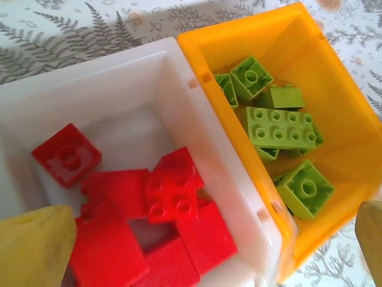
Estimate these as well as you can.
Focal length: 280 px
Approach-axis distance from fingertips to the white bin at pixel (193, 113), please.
The white bin at pixel (193, 113): 8.9 centimeters.
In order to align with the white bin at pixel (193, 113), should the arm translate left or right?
It's left for the white bin at pixel (193, 113).
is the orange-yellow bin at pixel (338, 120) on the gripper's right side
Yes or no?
Yes.
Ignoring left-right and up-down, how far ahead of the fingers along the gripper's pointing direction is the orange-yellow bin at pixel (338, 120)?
About 14.2 centimeters, forward only.
